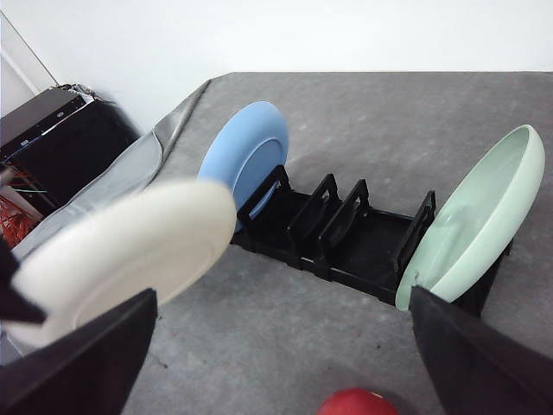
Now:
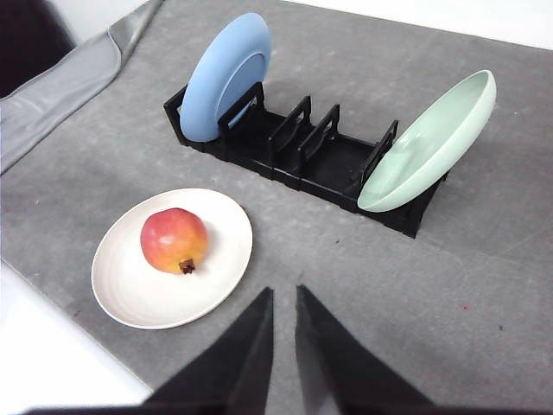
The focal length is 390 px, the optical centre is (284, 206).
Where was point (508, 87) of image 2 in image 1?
out of view
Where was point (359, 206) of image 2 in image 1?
[399, 300]
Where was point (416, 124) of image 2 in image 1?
[460, 190]
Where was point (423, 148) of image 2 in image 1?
[472, 218]
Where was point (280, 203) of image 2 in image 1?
[310, 298]
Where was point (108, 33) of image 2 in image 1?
[153, 132]
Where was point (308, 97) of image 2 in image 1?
[330, 175]
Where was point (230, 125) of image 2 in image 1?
[252, 215]
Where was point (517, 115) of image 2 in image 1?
out of view
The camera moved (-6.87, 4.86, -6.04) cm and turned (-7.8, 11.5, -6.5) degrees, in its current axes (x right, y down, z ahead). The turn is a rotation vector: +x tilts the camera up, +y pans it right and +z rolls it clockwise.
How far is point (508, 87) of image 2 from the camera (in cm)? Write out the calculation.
Match in image 1: out of view, so can't triangulate
Estimated depth ~ 63.7 cm
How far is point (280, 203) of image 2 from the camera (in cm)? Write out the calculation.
Match in image 1: (310, 298)
Lens distortion: small
Without the rotation = (310, 298) rotated by (7.8, -11.5, 6.5) degrees = (224, 242)
Disparity in x = 224 - 280 = -56 px
Pixels from centre = 224 - 284 = -60 px
Depth = (focal length * move right - pixels from centre * move ahead) / disparity = (390 * (-6.87) - (-60) * (-6.04)) / (-56) = (-2679.3 - 362.4) / (-56) = -3041.7 / (-56) = 54.3 cm
